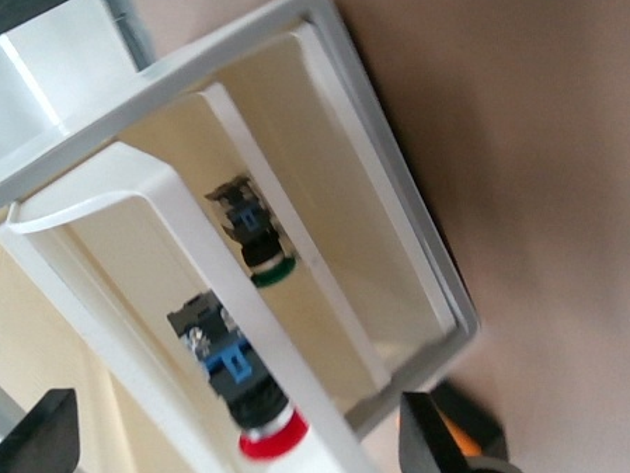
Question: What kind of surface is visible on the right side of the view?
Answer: A plain brownish-pink surface

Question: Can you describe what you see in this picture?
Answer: Two push-button switches, one with a red cap and one with a green cap, lie in separate compartments of a pale divided container with a grey rim, with dark gripper fingers at the bottom edge.

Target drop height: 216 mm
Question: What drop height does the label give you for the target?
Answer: The label gives a target drop height of 216 mm.

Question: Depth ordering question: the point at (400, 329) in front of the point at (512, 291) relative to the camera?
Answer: no

